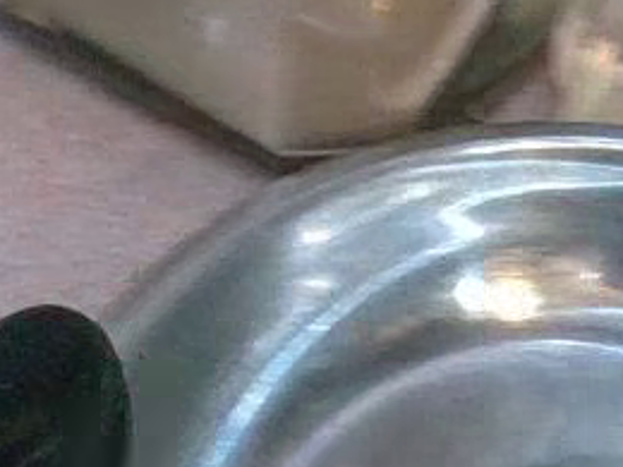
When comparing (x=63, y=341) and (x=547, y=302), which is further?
(x=547, y=302)

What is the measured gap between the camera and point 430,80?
164mm

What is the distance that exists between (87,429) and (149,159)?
0.106 metres

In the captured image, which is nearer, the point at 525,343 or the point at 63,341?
the point at 63,341

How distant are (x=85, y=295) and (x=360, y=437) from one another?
5.2 centimetres

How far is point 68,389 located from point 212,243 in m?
0.056

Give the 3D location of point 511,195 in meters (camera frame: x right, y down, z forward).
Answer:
(0.031, -0.006, 0.149)

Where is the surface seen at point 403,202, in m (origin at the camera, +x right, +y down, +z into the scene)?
(0.014, -0.004, 0.146)

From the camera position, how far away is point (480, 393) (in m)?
0.149

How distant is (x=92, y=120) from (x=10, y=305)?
0.047 meters

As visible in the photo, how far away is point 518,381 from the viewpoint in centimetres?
15.1

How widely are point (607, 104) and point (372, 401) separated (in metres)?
0.078

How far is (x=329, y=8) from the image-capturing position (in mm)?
154

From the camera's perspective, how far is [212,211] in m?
0.176

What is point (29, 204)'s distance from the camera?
175 mm

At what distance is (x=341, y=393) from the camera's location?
0.479 ft

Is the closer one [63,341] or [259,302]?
[63,341]

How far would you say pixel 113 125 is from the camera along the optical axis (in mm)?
191

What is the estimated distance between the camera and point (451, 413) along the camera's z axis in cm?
14.7

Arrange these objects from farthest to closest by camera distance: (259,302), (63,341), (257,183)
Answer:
(257,183) → (259,302) → (63,341)

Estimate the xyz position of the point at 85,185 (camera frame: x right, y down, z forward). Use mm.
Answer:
(-41, -8, 179)

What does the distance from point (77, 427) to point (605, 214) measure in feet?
0.320

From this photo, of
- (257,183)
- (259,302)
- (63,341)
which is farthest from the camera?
(257,183)
